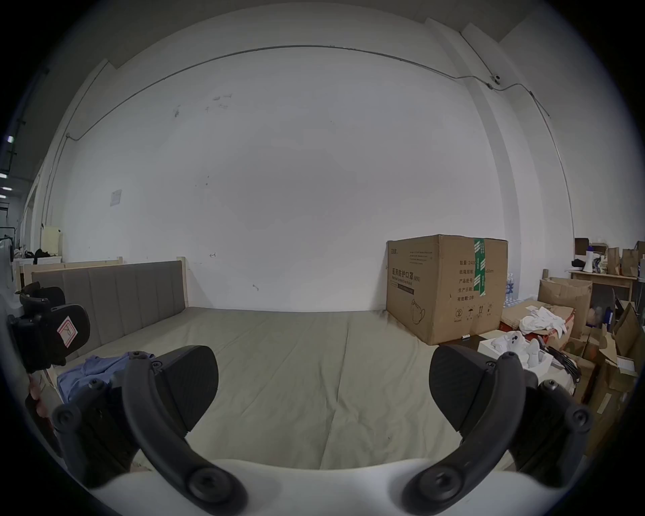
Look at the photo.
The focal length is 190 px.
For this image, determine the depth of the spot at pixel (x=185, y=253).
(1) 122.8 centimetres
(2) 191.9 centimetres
1

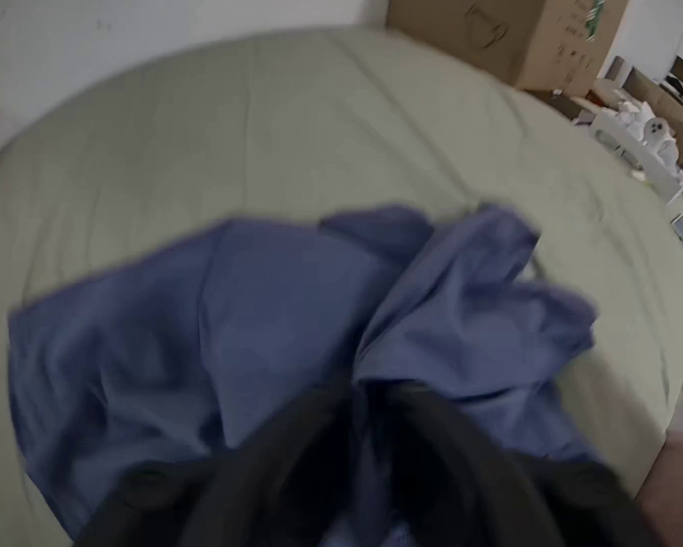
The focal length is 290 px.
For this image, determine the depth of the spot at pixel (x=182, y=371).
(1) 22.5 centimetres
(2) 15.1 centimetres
2

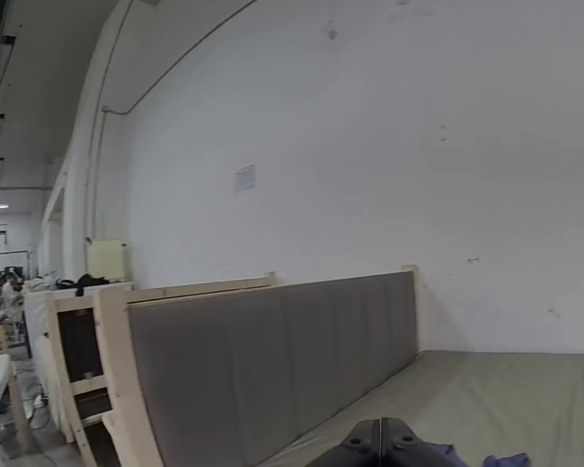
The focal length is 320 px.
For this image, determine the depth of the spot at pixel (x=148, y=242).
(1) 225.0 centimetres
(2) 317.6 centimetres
2

